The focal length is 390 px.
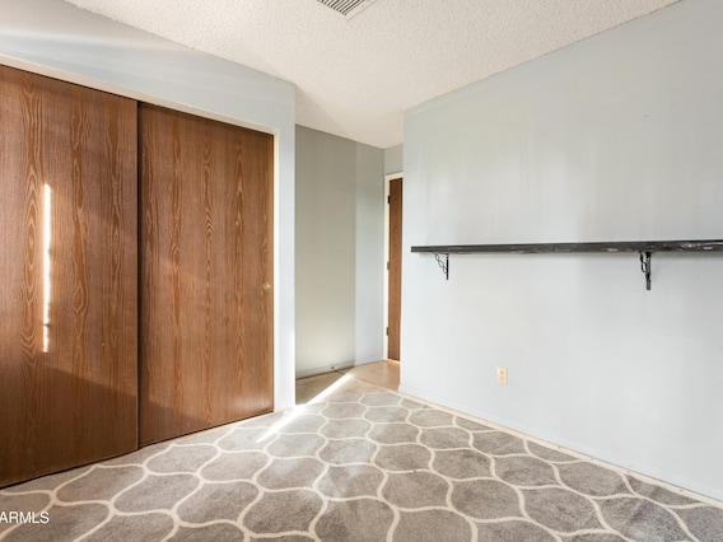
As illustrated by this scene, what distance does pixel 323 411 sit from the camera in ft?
9.54

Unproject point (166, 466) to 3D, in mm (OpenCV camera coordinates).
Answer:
(-1068, 1069, 2126)

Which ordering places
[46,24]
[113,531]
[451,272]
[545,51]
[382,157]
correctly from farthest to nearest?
[382,157]
[451,272]
[545,51]
[46,24]
[113,531]

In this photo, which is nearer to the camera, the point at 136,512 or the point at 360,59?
the point at 136,512

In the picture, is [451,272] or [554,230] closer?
[554,230]

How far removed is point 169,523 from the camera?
1.65 meters

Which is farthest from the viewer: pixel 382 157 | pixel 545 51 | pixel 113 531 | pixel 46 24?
pixel 382 157

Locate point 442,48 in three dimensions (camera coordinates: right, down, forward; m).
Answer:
(0.50, -1.36, 2.36)

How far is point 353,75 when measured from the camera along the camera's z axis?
2.70 m

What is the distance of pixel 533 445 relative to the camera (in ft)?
7.69

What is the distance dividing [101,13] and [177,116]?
0.60 meters

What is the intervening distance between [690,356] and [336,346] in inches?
115

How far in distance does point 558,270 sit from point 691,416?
3.15 feet

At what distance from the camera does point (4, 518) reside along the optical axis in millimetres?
1687

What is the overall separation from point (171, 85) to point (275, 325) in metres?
1.70

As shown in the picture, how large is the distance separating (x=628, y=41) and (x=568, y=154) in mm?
628

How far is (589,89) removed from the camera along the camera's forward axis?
7.32 ft

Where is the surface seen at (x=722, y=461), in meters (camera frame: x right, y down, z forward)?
(1.69, 0.89, 1.78)

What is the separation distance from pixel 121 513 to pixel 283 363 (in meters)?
1.34

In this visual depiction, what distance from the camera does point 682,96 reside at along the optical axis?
6.25 ft

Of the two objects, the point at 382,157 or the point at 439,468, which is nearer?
the point at 439,468

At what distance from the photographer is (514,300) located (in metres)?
2.56

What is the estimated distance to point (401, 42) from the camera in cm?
231
